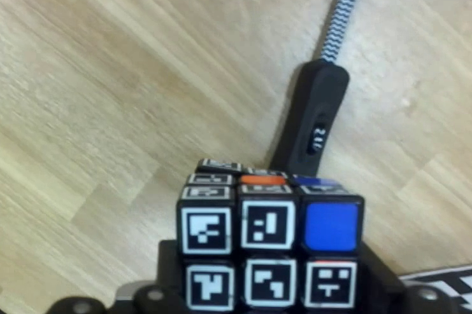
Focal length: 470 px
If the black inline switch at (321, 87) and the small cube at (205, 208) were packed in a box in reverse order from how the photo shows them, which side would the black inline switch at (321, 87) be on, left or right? Left.
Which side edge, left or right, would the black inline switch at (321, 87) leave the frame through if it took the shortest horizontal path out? Right.
